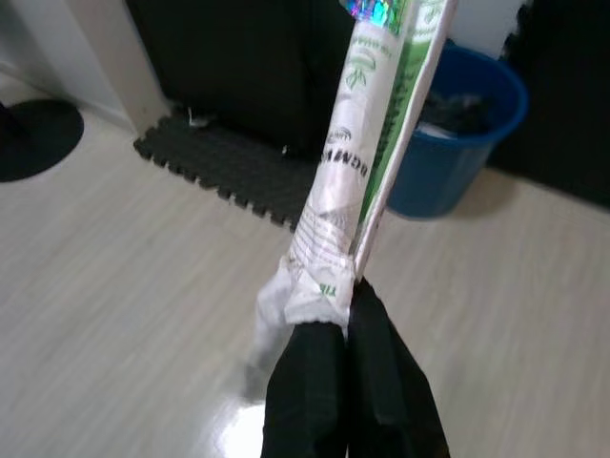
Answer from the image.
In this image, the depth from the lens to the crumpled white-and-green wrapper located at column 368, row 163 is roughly 9.9 cm.
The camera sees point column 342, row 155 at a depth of 9.8 cm.
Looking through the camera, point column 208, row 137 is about 111.8 cm away.
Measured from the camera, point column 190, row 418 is 76.4 cm away.
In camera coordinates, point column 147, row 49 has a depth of 99.7 cm.
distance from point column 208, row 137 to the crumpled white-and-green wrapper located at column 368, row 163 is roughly 109.2 cm
